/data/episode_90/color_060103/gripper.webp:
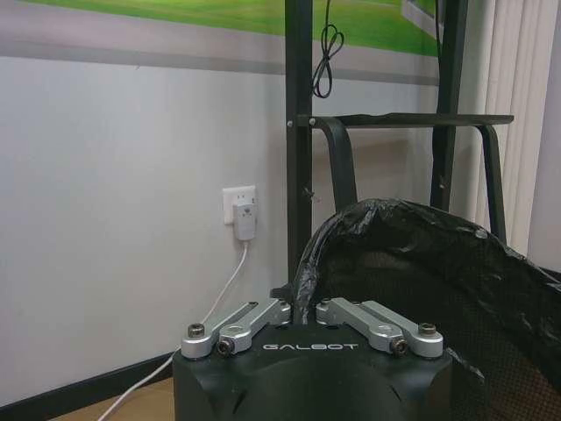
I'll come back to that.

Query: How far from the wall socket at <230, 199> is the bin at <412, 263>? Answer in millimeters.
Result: 570 millimeters
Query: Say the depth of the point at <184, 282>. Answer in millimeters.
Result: 790 millimeters
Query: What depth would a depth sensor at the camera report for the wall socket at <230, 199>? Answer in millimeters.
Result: 801 millimeters
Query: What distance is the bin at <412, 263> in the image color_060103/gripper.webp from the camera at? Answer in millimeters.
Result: 284 millimeters
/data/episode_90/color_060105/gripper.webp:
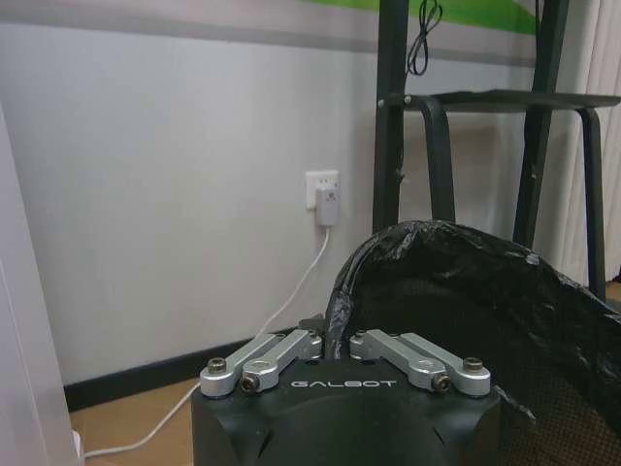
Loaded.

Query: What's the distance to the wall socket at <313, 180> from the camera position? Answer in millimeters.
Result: 860 millimeters
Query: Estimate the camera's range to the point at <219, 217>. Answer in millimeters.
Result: 788 millimeters
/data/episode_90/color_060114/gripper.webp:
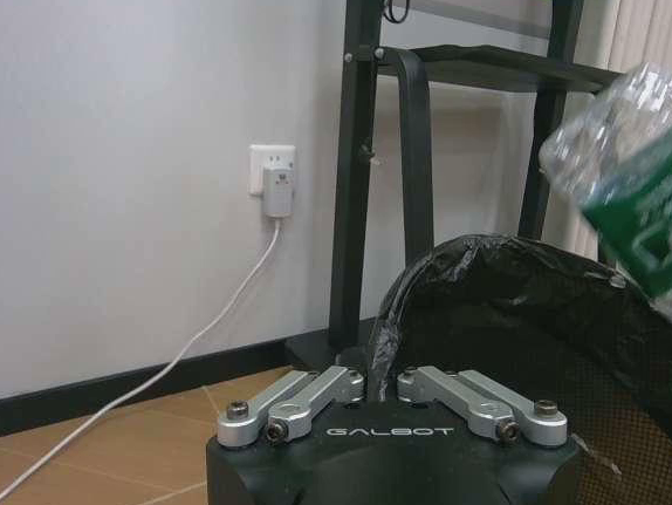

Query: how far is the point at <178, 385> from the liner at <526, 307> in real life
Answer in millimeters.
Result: 706 millimeters
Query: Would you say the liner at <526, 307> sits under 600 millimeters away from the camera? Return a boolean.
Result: true
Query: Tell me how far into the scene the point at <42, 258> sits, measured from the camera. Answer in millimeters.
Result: 672 millimeters
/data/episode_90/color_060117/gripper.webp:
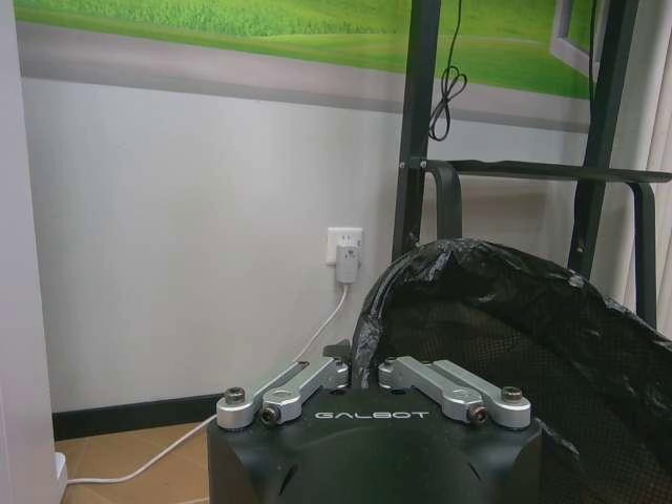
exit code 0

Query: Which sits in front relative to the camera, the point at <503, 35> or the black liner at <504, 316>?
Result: the black liner at <504, 316>
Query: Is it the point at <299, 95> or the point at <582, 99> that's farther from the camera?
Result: the point at <582, 99>
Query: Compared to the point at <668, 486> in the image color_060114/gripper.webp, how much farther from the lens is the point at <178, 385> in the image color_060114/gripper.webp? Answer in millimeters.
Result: 580 millimeters
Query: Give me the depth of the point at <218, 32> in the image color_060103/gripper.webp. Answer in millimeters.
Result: 719 millimeters
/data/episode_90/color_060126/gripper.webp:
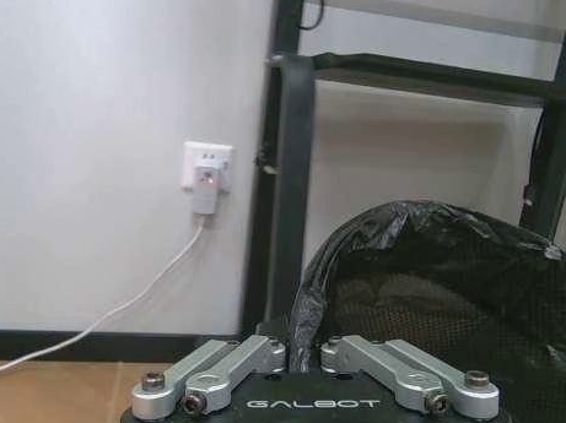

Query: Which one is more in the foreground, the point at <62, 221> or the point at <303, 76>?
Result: the point at <303, 76>
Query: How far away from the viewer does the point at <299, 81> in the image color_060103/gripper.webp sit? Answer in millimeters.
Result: 683 millimeters
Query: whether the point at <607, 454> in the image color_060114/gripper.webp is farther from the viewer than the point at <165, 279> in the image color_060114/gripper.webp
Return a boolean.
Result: false
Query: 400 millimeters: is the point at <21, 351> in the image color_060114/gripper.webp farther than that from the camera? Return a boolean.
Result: true
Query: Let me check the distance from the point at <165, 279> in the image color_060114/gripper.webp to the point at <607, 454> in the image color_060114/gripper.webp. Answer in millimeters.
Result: 676 millimeters
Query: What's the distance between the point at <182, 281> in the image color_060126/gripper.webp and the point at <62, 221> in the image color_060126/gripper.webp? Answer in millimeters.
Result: 240 millimeters
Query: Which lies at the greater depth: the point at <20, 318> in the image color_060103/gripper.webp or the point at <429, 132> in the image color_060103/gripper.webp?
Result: the point at <429, 132> in the image color_060103/gripper.webp
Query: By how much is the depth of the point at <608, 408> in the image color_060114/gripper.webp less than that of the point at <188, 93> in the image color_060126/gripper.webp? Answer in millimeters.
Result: 563 millimeters
